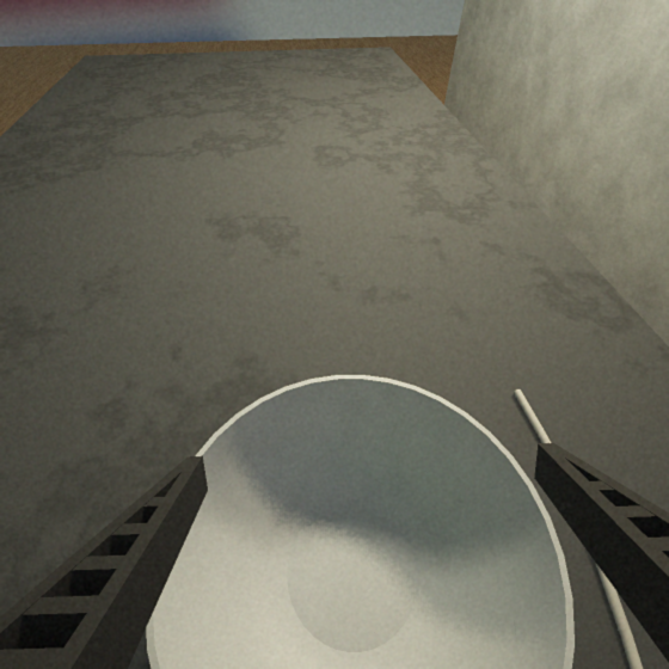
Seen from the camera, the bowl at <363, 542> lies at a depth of 24.5 cm.
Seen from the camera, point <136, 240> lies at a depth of 46.5 cm.
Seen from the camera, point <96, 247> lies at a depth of 45.5 cm.
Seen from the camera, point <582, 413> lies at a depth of 31.2 cm.
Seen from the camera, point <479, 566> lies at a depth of 22.1 cm.
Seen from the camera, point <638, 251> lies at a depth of 59.8 cm.
